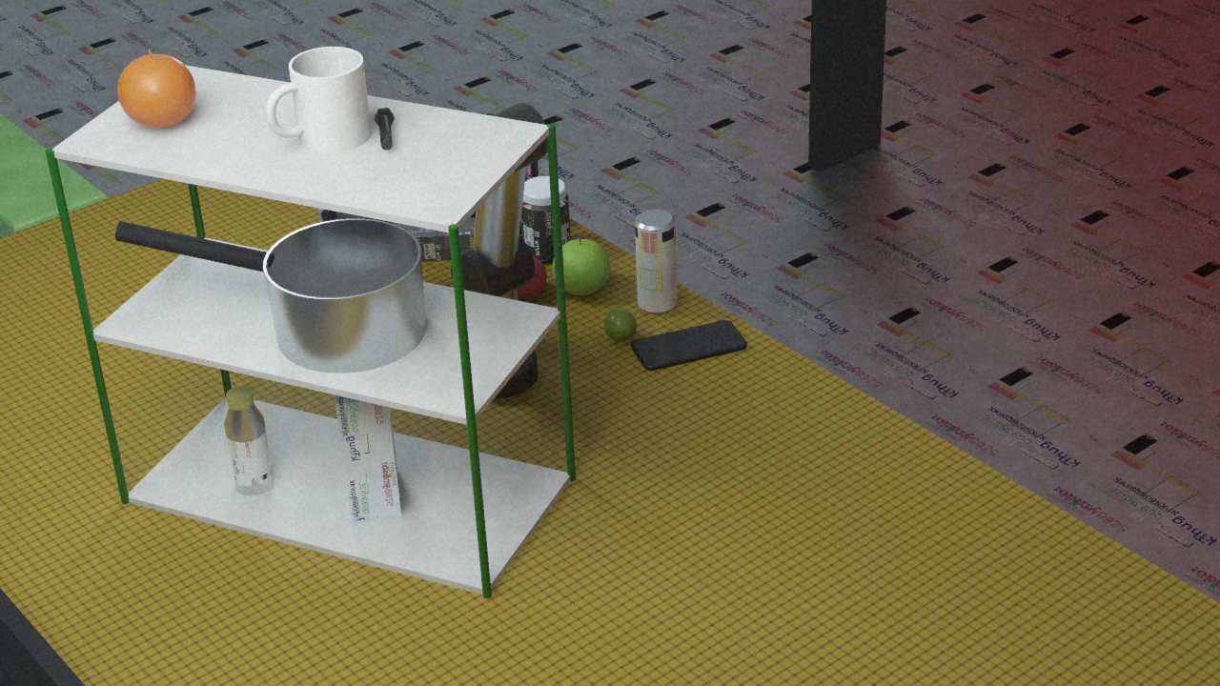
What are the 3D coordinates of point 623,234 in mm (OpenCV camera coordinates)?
(30, -233, 4257)

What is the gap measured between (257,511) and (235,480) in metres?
0.051

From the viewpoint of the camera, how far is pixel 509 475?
2.335 metres

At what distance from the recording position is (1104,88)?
15.615 feet

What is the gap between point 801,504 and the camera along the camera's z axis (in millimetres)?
2282

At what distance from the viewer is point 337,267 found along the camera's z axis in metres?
2.232

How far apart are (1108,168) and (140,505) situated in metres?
2.743

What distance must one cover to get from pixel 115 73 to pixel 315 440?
2888mm

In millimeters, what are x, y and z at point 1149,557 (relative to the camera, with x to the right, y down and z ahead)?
(899, 358, 3297)

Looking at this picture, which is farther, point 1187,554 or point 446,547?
point 1187,554

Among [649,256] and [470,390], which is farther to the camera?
[649,256]

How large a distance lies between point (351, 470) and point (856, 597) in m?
0.581

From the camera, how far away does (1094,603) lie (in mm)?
2120

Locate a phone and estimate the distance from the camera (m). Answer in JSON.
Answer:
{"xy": [688, 345], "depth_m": 2.554}

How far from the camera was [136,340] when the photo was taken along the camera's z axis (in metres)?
2.187

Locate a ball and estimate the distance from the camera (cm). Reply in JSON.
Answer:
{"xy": [620, 325], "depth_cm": 255.5}

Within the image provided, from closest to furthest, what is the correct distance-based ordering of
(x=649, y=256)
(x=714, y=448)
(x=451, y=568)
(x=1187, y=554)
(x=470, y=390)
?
(x=470, y=390) < (x=451, y=568) < (x=714, y=448) < (x=649, y=256) < (x=1187, y=554)

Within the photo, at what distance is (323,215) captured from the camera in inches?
102.78

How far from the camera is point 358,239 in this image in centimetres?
221.6
